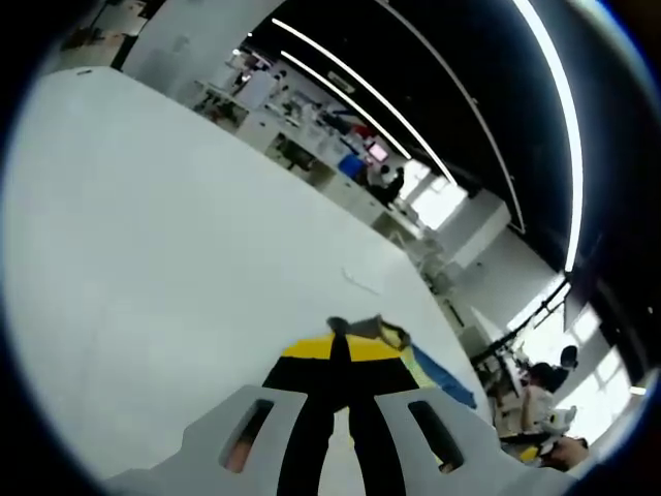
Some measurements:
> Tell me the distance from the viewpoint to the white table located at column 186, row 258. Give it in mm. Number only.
279
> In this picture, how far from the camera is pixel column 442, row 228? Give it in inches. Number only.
180.2
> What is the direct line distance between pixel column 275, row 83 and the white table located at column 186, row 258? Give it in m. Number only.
2.219
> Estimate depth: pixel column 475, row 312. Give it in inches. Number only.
84.9
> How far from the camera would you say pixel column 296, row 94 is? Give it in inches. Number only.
201.9
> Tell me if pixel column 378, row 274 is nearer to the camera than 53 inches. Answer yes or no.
yes
